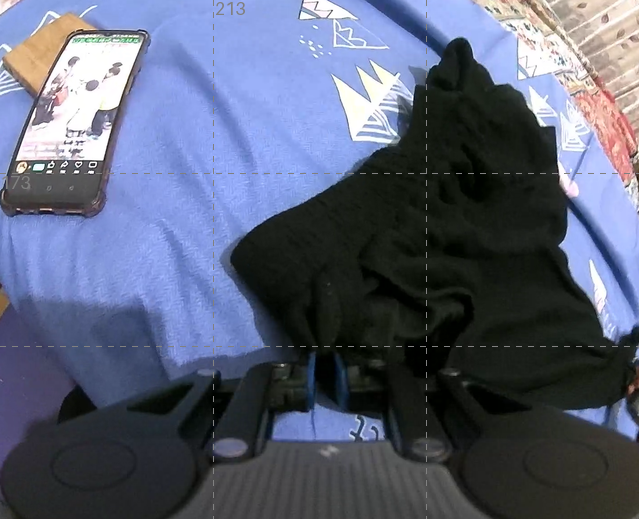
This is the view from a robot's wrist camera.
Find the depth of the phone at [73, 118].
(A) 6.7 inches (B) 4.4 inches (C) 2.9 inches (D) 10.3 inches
A
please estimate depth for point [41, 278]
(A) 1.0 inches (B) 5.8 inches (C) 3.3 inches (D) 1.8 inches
B
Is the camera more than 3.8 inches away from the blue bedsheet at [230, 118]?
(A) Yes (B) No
A
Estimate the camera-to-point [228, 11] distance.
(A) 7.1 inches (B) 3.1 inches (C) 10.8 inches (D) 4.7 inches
C
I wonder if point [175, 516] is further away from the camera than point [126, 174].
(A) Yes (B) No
B
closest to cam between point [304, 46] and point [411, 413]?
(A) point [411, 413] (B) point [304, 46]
A
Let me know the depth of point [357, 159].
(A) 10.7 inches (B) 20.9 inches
A
